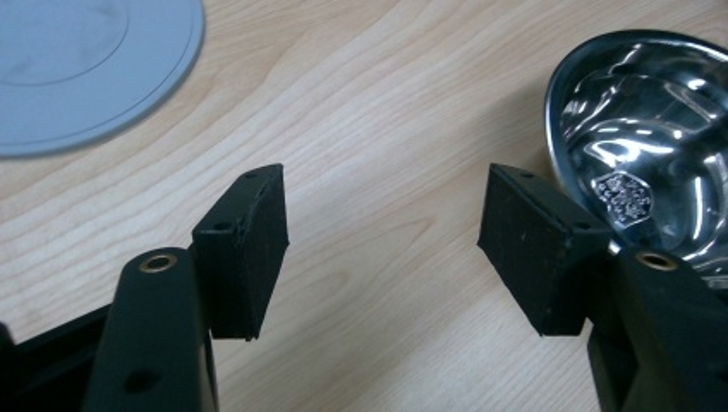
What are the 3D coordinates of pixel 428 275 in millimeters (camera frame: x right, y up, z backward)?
(29, -32, -171)

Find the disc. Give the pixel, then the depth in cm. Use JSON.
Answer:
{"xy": [76, 71], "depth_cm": 19.2}

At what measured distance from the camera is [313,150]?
191 millimetres

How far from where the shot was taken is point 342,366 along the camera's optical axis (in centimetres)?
15.3

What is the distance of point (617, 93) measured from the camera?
0.608 ft

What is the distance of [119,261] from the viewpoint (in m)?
0.161

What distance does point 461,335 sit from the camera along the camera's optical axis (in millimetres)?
162

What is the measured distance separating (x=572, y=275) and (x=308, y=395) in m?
0.114

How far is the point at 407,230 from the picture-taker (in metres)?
0.179

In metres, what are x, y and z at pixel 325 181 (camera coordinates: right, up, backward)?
(-0.019, 0.012, -0.185)

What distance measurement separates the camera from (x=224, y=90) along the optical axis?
0.655ft

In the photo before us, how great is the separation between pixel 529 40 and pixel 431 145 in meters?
0.108

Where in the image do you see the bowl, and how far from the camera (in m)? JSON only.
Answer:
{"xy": [653, 163], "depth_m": 0.189}

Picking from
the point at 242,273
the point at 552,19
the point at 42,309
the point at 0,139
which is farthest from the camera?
the point at 552,19

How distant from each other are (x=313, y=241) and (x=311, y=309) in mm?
31

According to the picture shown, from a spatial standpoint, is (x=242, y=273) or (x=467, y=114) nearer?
(x=242, y=273)

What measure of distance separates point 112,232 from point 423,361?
0.147 meters

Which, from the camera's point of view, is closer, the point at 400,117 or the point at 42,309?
the point at 42,309

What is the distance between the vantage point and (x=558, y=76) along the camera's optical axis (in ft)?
0.529
